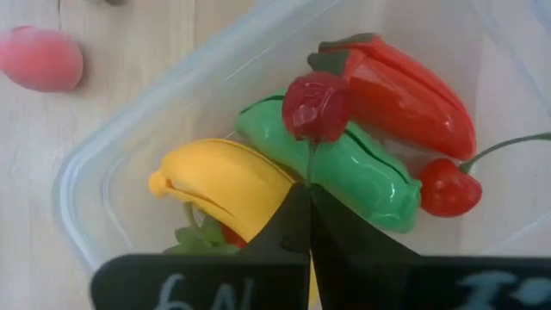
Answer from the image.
Prompt: If the red pepper at column 405, row 103 were stacked directly on top of the red cherry at column 316, row 102, which way would the red pepper at column 405, row 103 have to shift sideways in the image: left or right?
Response: Left

Prompt: Suppose the red cherry at column 316, row 102 and the red pepper at column 405, row 103 switched positions. On which side of the red pepper at column 405, row 103 would the red cherry at column 316, row 102 then be, left or right?
Response: Right

